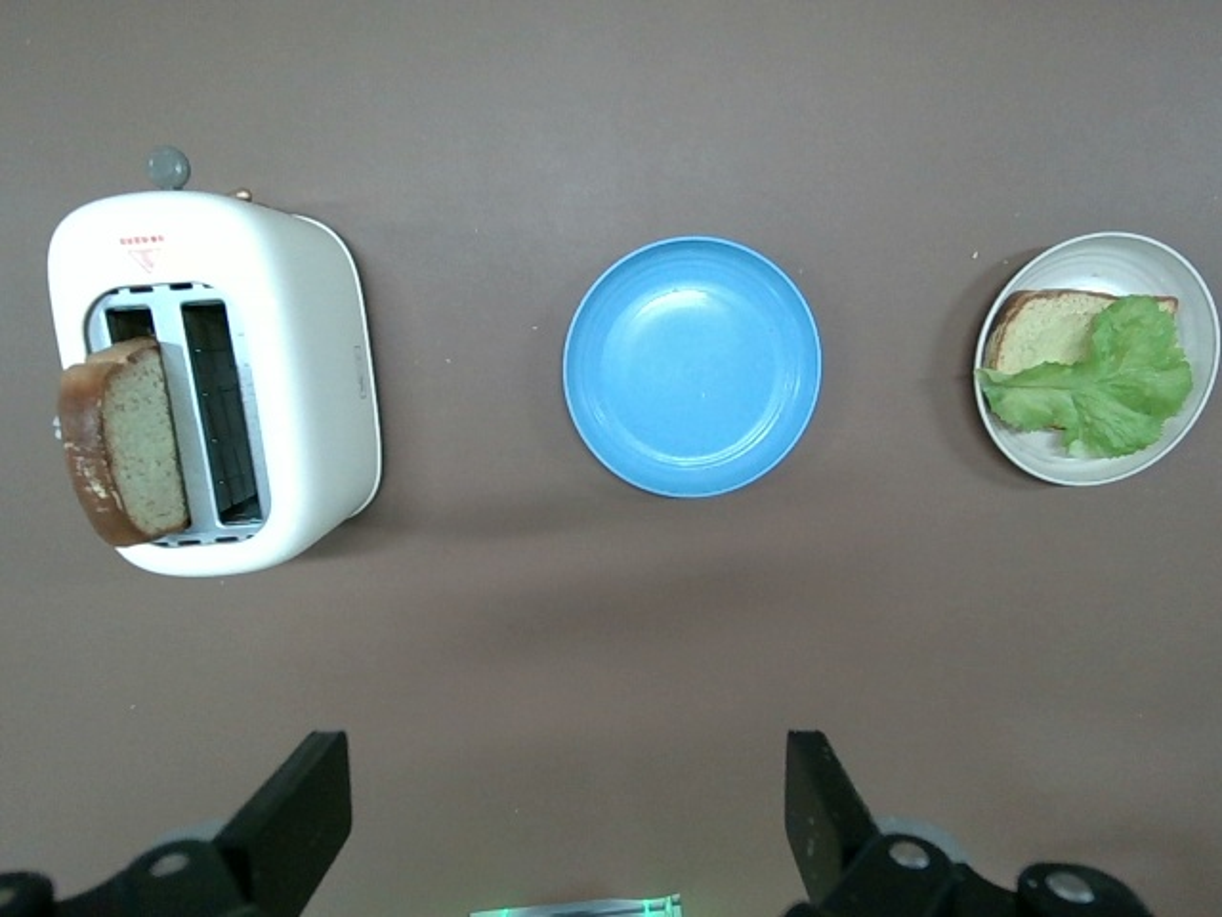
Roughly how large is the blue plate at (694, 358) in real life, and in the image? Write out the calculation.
True size ≈ 19.8 cm
Edge pixels: (692, 237), (692, 495)
Size in pixels = 495 − 237 = 258 px
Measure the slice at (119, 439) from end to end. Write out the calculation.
True size ≈ 10.1 cm
Edge pixels: (103, 352), (138, 544)
Size in pixels = √((138 − 103)² + (544 − 352)²) = 195 px
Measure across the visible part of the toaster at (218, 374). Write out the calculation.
True size ≈ 21.6 cm
Edge pixels: (190, 192), (248, 569)
Size in pixels = √((248 − 190)² + (569 − 192)²) = 381 px
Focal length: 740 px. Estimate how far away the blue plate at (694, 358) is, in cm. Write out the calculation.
Distance = focal length × true size / size in pixels = 740 × 19.8 / 258 = 56.8 cm
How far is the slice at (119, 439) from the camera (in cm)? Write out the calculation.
Distance = focal length × true size / size in pixels = 740 × 10.1 / 195 = 38.3 cm
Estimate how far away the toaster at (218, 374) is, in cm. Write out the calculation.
Distance = focal length × true size / size in pixels = 740 × 21.6 / 381 = 42.0 cm
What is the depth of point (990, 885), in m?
0.106
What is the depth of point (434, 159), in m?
0.551
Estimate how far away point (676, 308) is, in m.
0.573
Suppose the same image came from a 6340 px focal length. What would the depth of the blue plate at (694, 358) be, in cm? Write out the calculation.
Distance = focal length × true size / size in pixels = 6340 × 19.8 / 258 = 486.6 cm
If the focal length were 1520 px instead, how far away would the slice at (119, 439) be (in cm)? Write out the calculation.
Distance = focal length × true size / size in pixels = 1520 × 10.1 / 195 = 78.7 cm
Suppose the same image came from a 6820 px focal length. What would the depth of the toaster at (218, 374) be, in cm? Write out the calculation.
Distance = focal length × true size / size in pixels = 6820 × 21.6 / 381 = 386.6 cm
